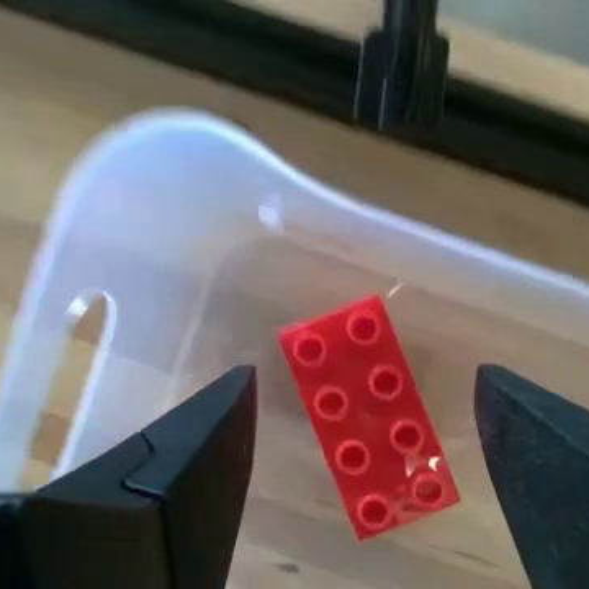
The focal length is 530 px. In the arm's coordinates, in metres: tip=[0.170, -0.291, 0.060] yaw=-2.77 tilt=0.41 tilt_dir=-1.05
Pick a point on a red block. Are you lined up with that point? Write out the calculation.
Red block: at (367, 414)
Going straight down, the gripper lands at: (368, 369)
Gap right in the image ≈ -0.001 m
Gap up in the image ≈ -0.013 m
Image right, in the arm's axes = (cos(yaw), sin(yaw)) = (cos(-2.77), sin(-2.77)) = (-0.932, -0.363)
Image up, in the arm's axes = (-sin(yaw), cos(yaw)) = (0.363, -0.932)
Move = gap right * image right + gap up * image up = -0.001 * (-0.932, -0.363) + (-0.013) * (0.363, -0.932) = (-0.004, 0.012) m
Target = tip + move = (0.170, -0.291) + (-0.004, 0.012) = (0.166, -0.279) m
Distance to move = sqrt((-0.004)^2 + 0.012^2) = 0.013 m
Lined up (within 0.02 m)? 0.013 < 0.02, so yes
